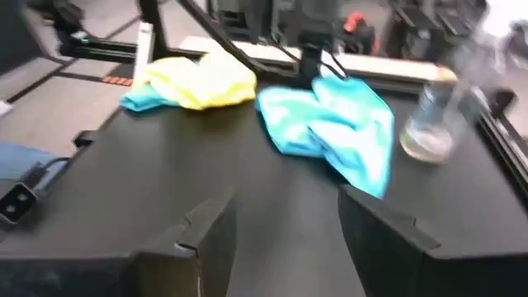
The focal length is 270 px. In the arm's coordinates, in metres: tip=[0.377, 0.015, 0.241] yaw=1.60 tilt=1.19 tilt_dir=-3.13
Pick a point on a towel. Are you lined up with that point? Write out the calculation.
Towel: at (322, 124)
Spot straight below the gripper: below the image
Offset right in the image ≈ 0.090 m
Offset up in the image ≈ 0.296 m
Image right, in the arm's axes = (cos(yaw), sin(yaw)) = (cos(1.60), sin(1.60)) = (-0.029, 1.000)
Image up, in the arm's axes = (-sin(yaw), cos(yaw)) = (-1.000, -0.029)
Move = offset right × image right + offset up × image up = 0.090 × (-0.029, 1.000) + 0.296 × (-1.000, -0.029) = (-0.299, 0.081) m
New position = tip + move = (0.377, 0.015) + (-0.299, 0.081) = (0.078, 0.096) m
Length of the move = √((-0.299)² + 0.081²) = 0.310 m
Lined up (within 0.02 m)? 0.310 ≥ 0.02, so no
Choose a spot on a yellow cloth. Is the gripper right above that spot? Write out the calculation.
Yellow cloth: at (215, 82)
Spot straight below the gripper: below the image
Offset right in the image ≈ -0.099 m
Offset up in the image ≈ 0.384 m
Image right, in the arm's axes = (cos(yaw), sin(yaw)) = (cos(1.60), sin(1.60)) = (-0.029, 1.000)
Image up, in the arm's axes = (-sin(yaw), cos(yaw)) = (-1.000, -0.029)
Move = offset right × image right + offset up × image up = -0.099 × (-0.029, 1.000) + 0.384 × (-1.000, -0.029) = (-0.381, -0.110) m
New position = tip + move = (0.377, 0.015) + (-0.381, -0.110) = (-0.004, -0.095) m
Length of the move = √((-0.381)² + (-0.110)²) = 0.397 m
Lined up (within 0.02 m)? 0.397 ≥ 0.02, so no
